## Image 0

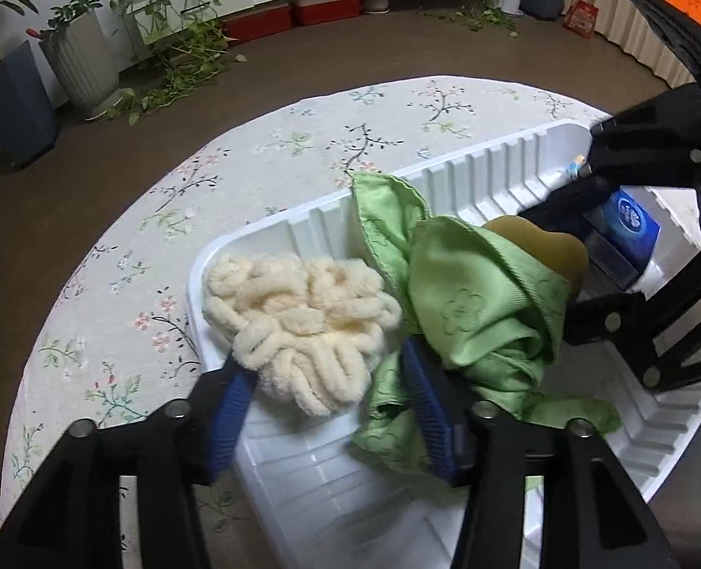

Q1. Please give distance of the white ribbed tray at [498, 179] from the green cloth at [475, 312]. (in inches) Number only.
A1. 4.8

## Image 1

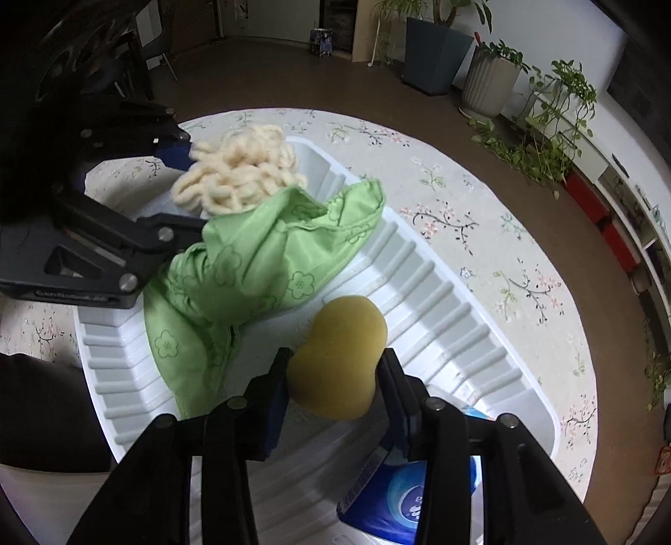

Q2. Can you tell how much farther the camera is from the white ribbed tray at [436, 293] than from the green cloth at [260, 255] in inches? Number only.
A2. 1.2

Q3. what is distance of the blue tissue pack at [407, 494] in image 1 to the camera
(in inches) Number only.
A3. 3.1

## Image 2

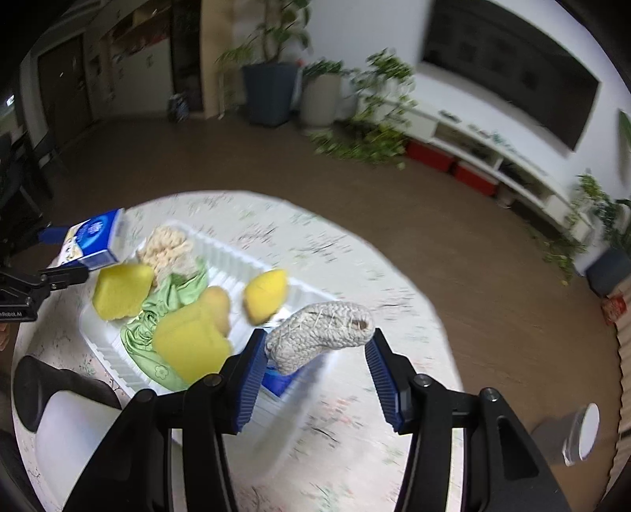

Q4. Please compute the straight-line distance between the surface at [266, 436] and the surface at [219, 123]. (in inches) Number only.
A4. 87.8

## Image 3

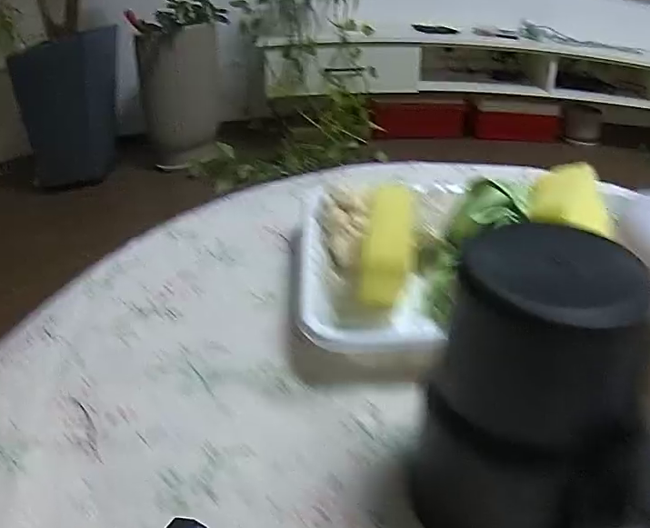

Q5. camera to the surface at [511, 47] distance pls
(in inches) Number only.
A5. 69.7

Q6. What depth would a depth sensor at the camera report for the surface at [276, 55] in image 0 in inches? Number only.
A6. 47.2

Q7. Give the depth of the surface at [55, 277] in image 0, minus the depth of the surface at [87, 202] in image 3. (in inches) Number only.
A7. -41.6

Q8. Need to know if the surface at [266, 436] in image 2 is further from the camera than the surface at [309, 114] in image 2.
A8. No.

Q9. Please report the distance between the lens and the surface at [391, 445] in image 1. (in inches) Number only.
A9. 3.8

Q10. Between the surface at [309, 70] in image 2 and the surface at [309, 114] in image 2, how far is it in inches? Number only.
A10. 13.0

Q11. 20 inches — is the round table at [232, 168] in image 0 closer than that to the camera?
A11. Yes.

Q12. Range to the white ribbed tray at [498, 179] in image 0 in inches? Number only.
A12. 7.2

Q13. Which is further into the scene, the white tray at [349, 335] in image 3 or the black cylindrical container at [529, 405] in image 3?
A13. white tray

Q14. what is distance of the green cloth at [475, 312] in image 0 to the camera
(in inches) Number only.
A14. 3.8

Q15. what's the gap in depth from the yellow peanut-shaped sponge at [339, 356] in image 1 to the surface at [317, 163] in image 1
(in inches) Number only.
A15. 2.3

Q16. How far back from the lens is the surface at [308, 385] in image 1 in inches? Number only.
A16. 3.8

